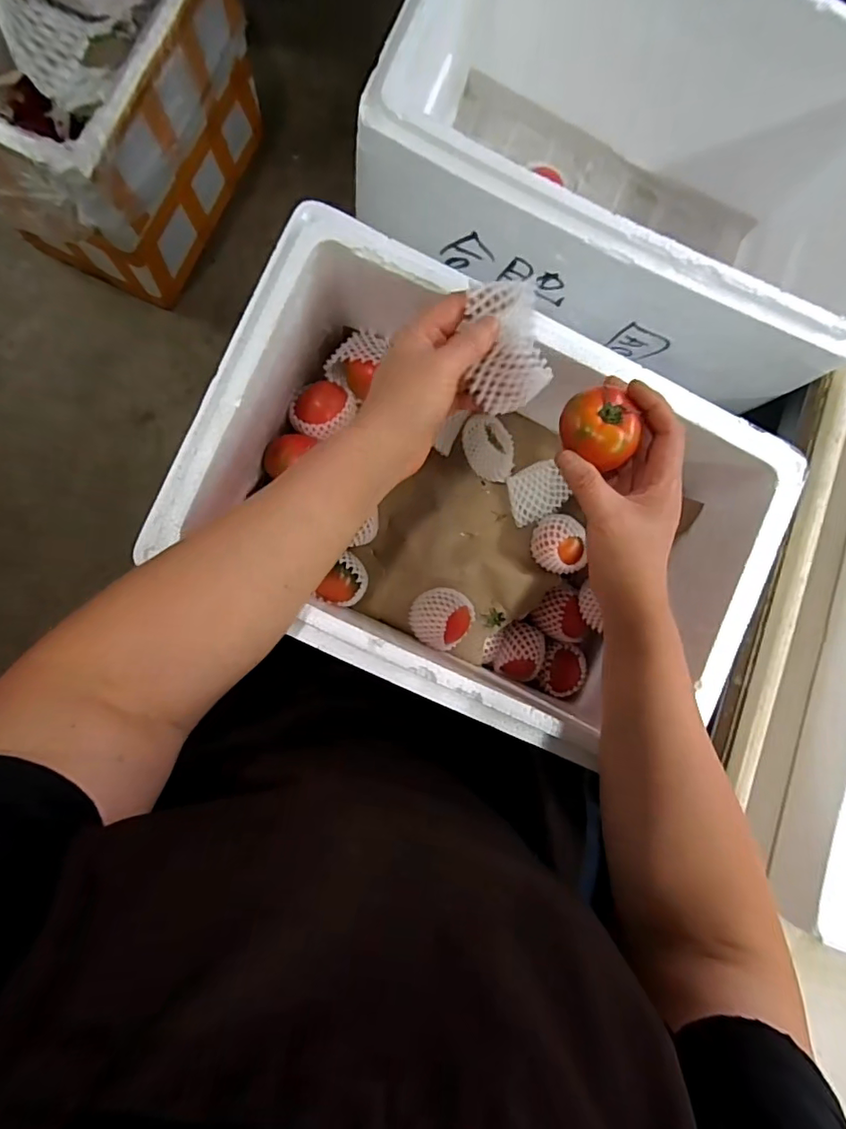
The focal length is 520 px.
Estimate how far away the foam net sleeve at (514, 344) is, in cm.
36.8
